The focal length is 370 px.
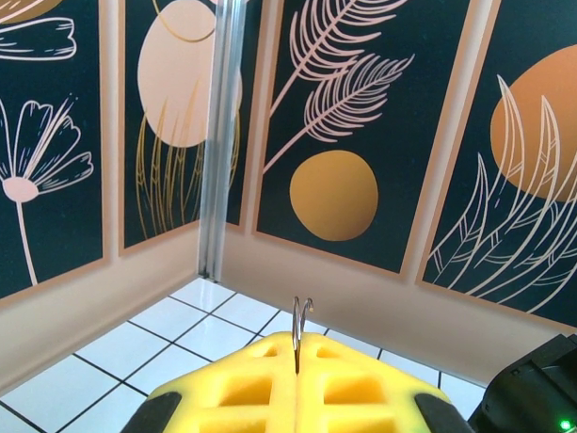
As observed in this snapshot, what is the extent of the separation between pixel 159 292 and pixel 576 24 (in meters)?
0.800

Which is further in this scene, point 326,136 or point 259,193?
point 259,193

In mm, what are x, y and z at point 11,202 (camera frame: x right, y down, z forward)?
(-330, -16, 441)

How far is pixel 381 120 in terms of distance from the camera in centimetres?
65.1

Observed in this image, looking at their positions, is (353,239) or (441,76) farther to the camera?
(353,239)

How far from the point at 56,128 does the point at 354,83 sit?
1.526 ft

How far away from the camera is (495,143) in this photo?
1.930 ft

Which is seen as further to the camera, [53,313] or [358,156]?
[358,156]

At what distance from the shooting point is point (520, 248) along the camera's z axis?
610mm

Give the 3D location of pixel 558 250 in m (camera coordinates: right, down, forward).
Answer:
(0.432, 0.055, 0.588)

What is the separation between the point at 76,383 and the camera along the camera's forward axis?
49.0 cm

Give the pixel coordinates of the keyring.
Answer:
(301, 314)

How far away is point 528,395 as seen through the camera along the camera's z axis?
0.684ft

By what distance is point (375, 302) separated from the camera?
72.9cm

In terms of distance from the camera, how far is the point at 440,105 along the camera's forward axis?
1.992ft

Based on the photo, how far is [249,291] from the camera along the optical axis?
0.845 m

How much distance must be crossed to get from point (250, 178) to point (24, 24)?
45.2cm

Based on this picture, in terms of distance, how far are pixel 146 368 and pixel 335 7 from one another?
65.2 centimetres
